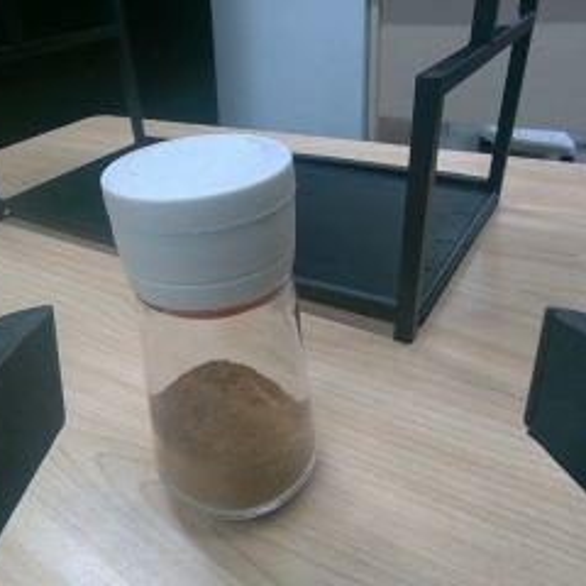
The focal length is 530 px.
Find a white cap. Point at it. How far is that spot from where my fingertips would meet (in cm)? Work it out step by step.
Where the fingertips would meet: pixel (288, 324), depth ≈ 11.2 cm
White cap: pixel (198, 189), depth ≈ 15.4 cm
Forward = object depth − fingertip depth = 15.4 − 11.2 = 4.2 cm
Right of the fingertips ≈ -2.3 cm
Down from the fingertips ≈ -3.7 cm
Distance = √(forward² + right² + down²) = √(4.2² + (-2.3)² + (-3.7)²) = 6.1 cm
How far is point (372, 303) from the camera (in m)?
0.334
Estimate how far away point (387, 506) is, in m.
0.229
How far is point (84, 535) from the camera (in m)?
0.230
